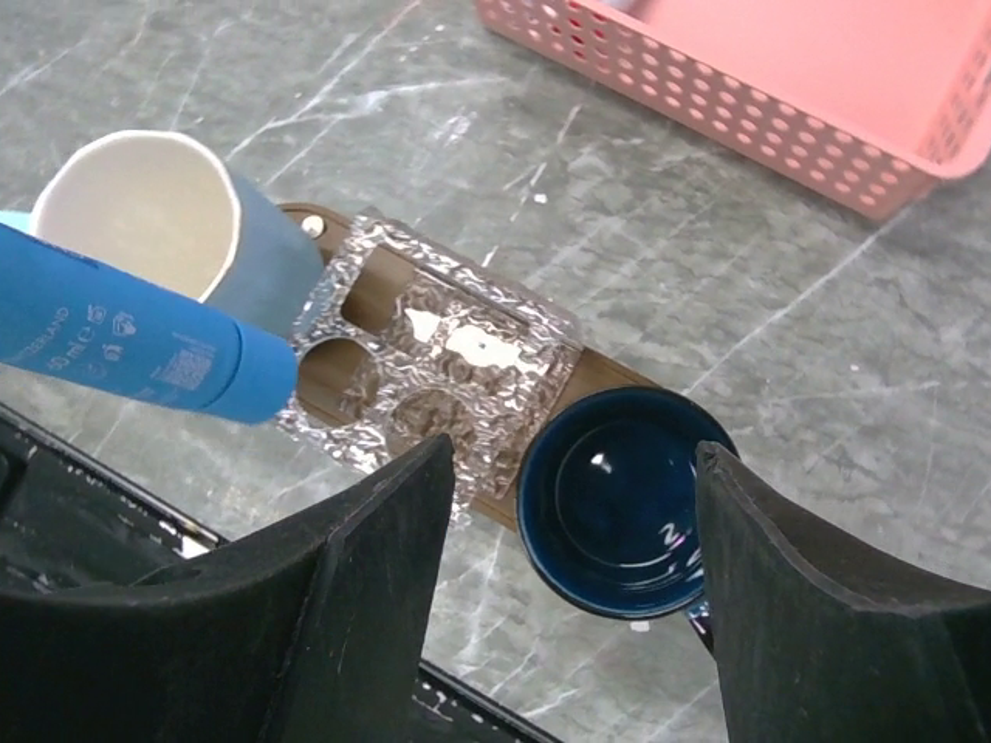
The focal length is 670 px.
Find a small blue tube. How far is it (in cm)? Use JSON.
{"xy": [34, 308], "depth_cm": 13.8}
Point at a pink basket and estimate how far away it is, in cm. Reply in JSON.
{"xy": [860, 93], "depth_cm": 39.1}
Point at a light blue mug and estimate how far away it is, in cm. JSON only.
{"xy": [147, 208], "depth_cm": 28.0}
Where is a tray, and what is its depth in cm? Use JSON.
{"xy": [600, 372], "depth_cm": 35.0}
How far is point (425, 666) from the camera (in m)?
0.360
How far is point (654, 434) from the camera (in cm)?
32.5
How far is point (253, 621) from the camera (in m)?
0.063
